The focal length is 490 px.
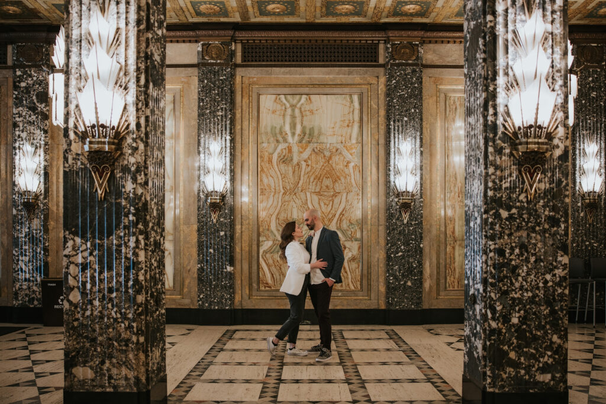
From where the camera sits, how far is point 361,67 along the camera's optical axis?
7.92 metres

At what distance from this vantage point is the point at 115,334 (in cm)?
365

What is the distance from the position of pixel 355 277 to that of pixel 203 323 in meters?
2.49

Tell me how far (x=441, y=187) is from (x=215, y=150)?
11.9 ft

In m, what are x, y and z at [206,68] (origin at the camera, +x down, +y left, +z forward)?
(-2.11, 1.51, 7.75)

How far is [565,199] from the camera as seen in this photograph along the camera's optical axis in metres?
3.74

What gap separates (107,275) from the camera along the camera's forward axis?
3.68 metres

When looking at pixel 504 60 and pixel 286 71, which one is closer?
pixel 504 60

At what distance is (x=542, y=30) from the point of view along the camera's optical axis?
3732 mm

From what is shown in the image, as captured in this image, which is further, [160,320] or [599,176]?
[599,176]

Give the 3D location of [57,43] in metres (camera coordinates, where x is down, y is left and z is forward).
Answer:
(-1.71, 2.64, 5.30)

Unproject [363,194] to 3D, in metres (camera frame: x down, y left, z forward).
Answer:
(-0.11, -0.96, 7.84)

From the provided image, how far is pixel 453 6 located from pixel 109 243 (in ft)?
19.6

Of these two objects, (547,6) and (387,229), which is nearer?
(547,6)

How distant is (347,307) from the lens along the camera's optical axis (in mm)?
7758

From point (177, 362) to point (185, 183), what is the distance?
3.23 meters

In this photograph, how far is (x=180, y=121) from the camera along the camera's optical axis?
7.87 metres

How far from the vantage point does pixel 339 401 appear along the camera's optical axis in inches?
164

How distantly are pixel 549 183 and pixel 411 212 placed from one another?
3.99 metres

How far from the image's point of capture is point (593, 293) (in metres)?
7.47

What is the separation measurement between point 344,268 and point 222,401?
12.9 ft
